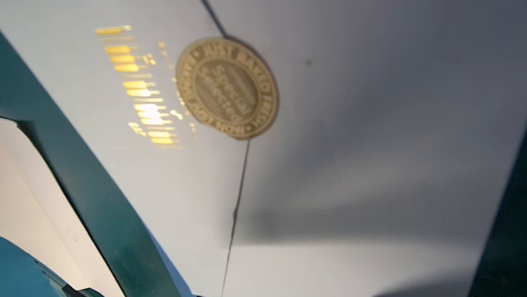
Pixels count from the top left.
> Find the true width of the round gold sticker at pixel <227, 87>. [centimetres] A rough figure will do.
3
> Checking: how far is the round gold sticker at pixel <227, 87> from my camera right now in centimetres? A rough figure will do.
8
